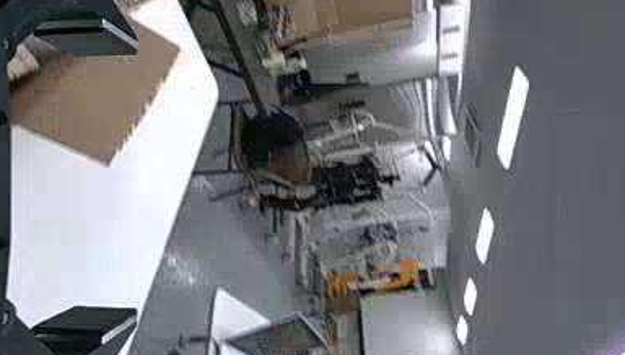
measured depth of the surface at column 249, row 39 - 1.48 metres
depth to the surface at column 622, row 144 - 2.26 metres
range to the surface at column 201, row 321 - 2.23 metres
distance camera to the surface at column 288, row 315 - 3.90 metres
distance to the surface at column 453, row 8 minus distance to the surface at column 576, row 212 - 0.96 metres
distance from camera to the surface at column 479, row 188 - 5.44 metres
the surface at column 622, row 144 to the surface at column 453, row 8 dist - 2.31 metres
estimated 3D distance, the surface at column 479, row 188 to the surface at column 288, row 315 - 3.48 metres
